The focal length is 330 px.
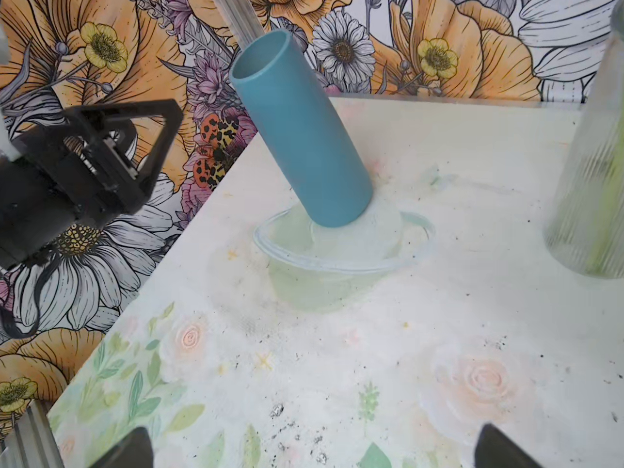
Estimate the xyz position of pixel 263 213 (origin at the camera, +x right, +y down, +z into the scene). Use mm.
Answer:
(-79, -30, 537)

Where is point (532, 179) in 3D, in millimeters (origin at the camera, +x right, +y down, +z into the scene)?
(250, -57, 371)

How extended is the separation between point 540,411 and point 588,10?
372 millimetres

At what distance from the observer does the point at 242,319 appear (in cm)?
44.2

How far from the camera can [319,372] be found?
0.358 m

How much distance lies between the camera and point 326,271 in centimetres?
42.4

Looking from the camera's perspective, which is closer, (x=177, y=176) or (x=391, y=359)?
(x=391, y=359)

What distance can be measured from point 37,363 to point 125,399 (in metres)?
0.203

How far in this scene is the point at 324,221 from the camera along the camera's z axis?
453mm

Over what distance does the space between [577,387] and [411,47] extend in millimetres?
447

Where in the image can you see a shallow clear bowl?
(340,263)

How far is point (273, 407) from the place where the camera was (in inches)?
14.14

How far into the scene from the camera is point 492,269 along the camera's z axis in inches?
13.29

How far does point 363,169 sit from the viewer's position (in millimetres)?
429

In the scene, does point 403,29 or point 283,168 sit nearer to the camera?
point 283,168

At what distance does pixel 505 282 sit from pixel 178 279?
0.472 m

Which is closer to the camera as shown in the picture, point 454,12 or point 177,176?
point 454,12

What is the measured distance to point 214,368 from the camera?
16.55 inches
